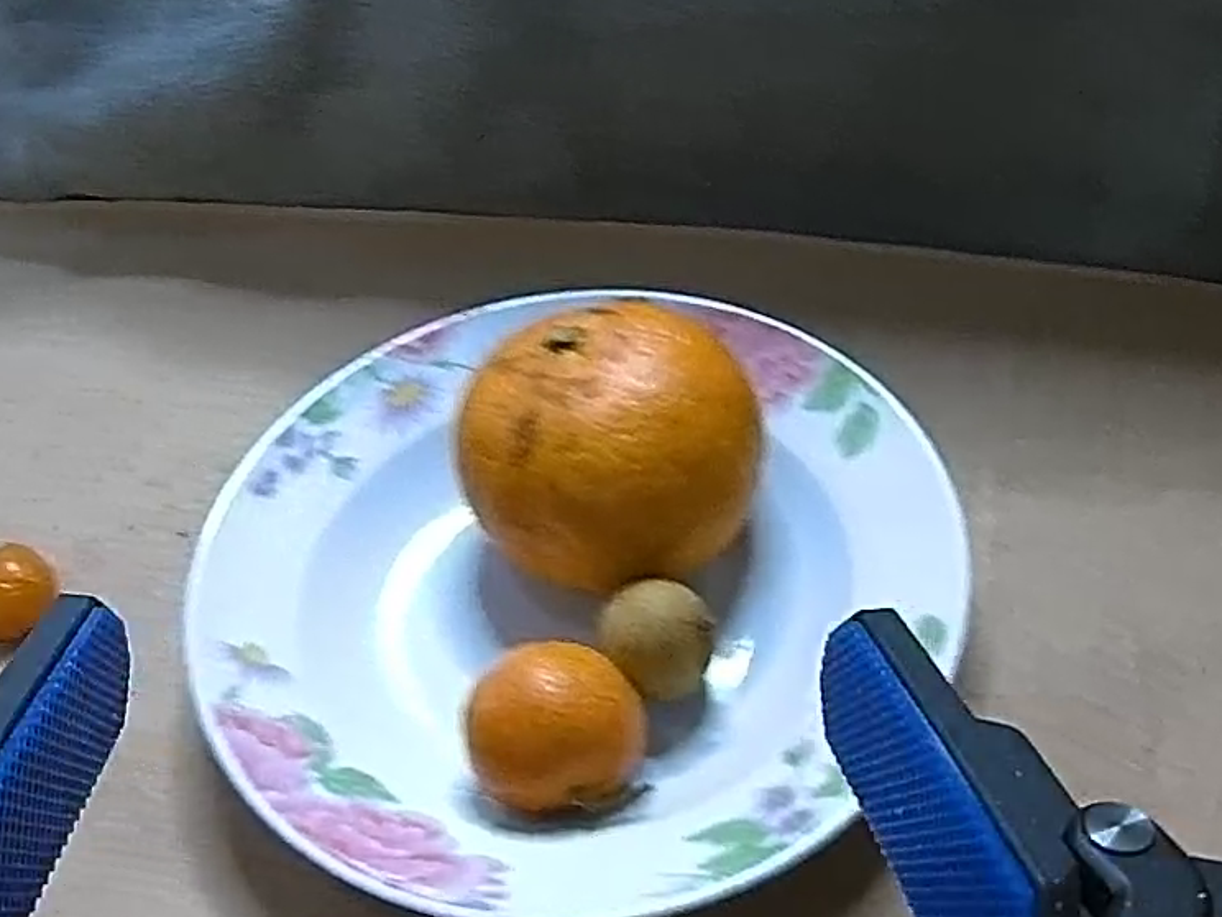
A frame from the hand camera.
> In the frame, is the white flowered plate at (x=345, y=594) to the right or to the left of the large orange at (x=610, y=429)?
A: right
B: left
B
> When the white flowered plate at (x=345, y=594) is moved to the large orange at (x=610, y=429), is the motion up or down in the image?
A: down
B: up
B
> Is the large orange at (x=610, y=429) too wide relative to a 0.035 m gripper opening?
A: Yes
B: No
A
